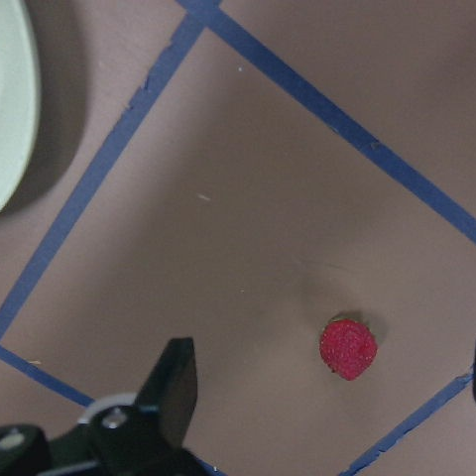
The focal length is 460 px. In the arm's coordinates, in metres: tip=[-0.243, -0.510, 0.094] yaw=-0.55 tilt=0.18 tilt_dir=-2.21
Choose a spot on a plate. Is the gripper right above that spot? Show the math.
Plate: pixel (6, 61)
Where the gripper would land: (327, 242)
Error right in the picture: about -0.141 m
Error up in the picture: about 0.093 m
Picture right, in the arm's axes = (cos(yaw), sin(yaw)) = (cos(-0.55), sin(-0.55)) = (0.853, -0.523)
Picture up, in the arm's axes = (-sin(yaw), cos(yaw)) = (0.523, 0.853)
Move = error right * picture right + error up * picture up = -0.141 * (0.853, -0.523) + 0.093 * (0.523, 0.853) = (-0.072, 0.153) m
New position = tip + move = (-0.243, -0.510) + (-0.072, 0.153) = (-0.315, -0.357) m
Length of the move = sqrt((-0.072)^2 + 0.153^2) = 0.169 m
Lined up (within 0.02 m)? 0.169 >= 0.02, so no
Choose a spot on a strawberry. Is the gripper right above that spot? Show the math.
Strawberry: pixel (347, 342)
Where the gripper would land: (327, 242)
Error right in the picture: about 0.011 m
Error up in the picture: about -0.049 m
Picture right, in the arm's axes = (cos(yaw), sin(yaw)) = (cos(-0.55), sin(-0.55)) = (0.853, -0.523)
Picture up, in the arm's axes = (-sin(yaw), cos(yaw)) = (0.523, 0.853)
Move = error right * picture right + error up * picture up = 0.011 * (0.853, -0.523) + (-0.049) * (0.523, 0.853) = (-0.016, -0.048) m
New position = tip + move = (-0.243, -0.510) + (-0.016, -0.048) = (-0.259, -0.558) m
Length of the move = sqrt((-0.016)^2 + (-0.048)^2) = 0.051 m
Lined up (within 0.02 m)? 0.051 >= 0.02, so no
